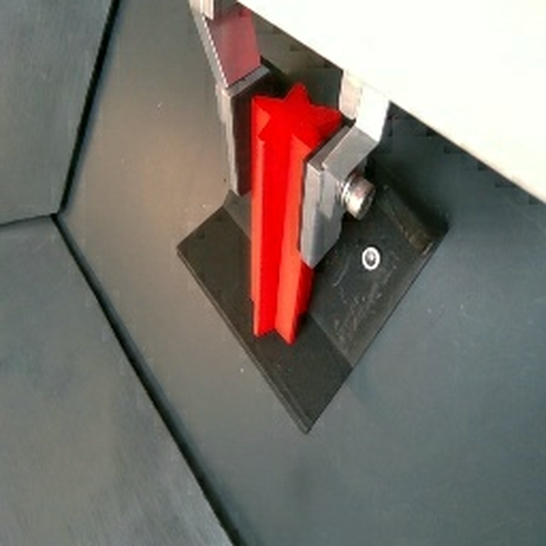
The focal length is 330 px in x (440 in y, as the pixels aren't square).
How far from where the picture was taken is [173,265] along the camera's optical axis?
274mm

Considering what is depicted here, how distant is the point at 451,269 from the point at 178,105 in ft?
0.684

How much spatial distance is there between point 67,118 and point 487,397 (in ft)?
1.203

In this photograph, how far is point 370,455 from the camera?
20.2 centimetres

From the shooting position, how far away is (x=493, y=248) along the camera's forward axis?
161mm

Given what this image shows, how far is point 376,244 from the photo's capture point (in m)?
0.182

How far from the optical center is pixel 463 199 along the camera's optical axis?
0.543ft

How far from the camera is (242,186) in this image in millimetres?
148

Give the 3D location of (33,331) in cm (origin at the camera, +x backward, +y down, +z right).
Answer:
(-31.3, 4.2, -22.2)

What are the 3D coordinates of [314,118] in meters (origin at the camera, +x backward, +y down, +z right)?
(-0.129, -0.045, 0.019)

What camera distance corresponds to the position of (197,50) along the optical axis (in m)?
0.242

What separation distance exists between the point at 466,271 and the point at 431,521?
0.108 meters

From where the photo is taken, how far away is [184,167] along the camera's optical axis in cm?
25.9

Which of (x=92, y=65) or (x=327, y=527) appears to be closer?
(x=327, y=527)

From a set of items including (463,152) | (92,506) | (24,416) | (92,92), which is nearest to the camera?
(463,152)

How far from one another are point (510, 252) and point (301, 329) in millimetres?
111

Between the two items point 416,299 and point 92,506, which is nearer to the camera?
point 416,299

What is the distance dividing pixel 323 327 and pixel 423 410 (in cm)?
6.5

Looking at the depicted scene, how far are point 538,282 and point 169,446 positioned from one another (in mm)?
264

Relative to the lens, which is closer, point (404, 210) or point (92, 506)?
point (404, 210)

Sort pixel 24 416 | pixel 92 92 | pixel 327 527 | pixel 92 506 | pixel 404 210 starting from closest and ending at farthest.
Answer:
pixel 404 210, pixel 327 527, pixel 92 506, pixel 24 416, pixel 92 92

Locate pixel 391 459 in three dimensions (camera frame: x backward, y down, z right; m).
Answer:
(-0.195, 0.083, 0.074)

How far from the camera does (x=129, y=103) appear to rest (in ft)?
0.937
